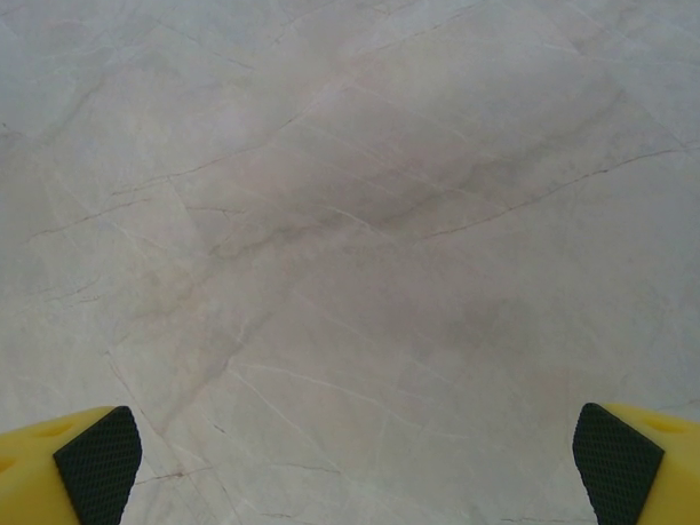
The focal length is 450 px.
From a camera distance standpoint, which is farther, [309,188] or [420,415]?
[309,188]

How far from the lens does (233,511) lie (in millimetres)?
158

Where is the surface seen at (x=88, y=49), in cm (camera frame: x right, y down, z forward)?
(-12.5, -10.2, 21.2)

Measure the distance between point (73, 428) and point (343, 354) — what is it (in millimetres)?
89

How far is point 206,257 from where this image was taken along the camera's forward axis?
17.6 centimetres

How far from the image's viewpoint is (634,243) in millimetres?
135

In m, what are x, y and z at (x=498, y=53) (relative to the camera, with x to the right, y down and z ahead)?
(0.052, -0.073, 0.156)

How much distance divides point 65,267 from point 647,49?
238 mm

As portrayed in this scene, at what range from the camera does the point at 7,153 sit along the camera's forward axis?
0.714ft

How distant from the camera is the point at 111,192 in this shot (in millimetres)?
195

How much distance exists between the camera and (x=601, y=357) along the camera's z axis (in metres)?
0.13

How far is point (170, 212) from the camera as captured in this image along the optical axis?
18.5 cm

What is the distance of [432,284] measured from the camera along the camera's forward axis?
150 millimetres

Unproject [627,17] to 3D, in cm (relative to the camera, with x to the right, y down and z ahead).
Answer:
(9.1, -8.0, 14.5)

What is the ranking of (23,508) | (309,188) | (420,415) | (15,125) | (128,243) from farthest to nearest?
(15,125)
(128,243)
(309,188)
(420,415)
(23,508)

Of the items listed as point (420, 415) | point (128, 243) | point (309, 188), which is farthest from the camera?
point (128, 243)

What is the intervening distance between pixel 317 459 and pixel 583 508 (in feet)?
0.27

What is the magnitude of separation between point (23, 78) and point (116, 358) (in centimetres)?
15.4

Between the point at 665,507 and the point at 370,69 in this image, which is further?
the point at 370,69

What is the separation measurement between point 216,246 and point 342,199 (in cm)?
5.4

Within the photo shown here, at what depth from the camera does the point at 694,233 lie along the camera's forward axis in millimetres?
131

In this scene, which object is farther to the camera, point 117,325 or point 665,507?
point 117,325

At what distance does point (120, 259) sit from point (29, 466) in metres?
0.14
